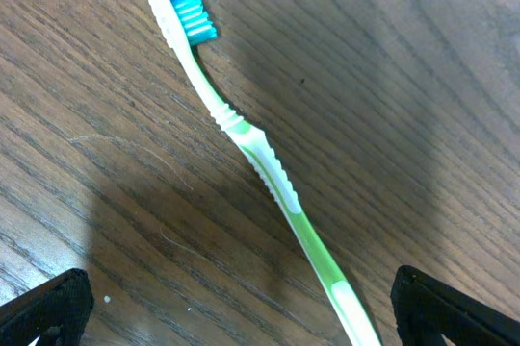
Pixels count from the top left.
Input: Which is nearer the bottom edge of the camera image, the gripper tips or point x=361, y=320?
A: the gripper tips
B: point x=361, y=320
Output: B
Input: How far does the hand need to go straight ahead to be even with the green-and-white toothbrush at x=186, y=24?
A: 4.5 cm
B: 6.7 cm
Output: B
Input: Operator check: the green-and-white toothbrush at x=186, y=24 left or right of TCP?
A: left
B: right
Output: A
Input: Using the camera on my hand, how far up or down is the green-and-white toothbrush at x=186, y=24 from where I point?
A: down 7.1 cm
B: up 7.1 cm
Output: B
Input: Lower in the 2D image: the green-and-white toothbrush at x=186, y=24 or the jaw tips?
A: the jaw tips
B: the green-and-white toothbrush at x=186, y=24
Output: A
